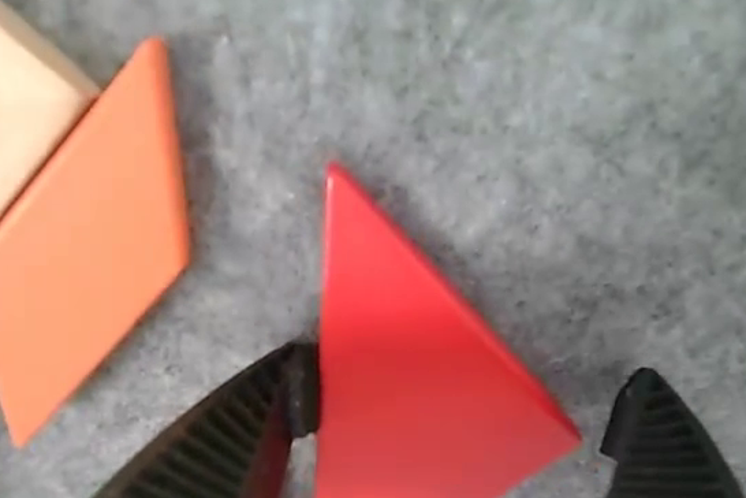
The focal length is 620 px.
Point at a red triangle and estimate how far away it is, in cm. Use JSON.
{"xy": [439, 422], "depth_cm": 11.1}
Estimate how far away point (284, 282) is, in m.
0.11
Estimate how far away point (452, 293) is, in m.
0.10
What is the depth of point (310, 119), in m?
0.10
